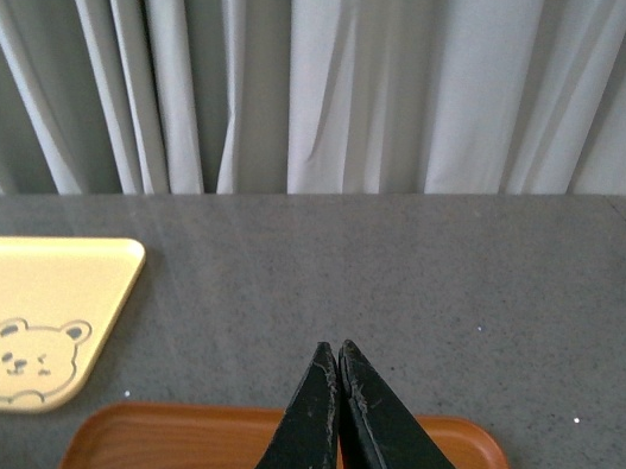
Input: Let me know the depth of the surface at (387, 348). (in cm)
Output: 42.2 centimetres.
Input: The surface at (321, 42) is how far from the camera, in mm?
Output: 509 millimetres.
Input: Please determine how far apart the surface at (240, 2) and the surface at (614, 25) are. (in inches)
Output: 15.1 inches.
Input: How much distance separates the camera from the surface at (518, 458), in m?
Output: 0.335 metres.
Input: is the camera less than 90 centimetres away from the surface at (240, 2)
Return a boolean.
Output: True
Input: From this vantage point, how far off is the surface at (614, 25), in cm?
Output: 48.9 centimetres.
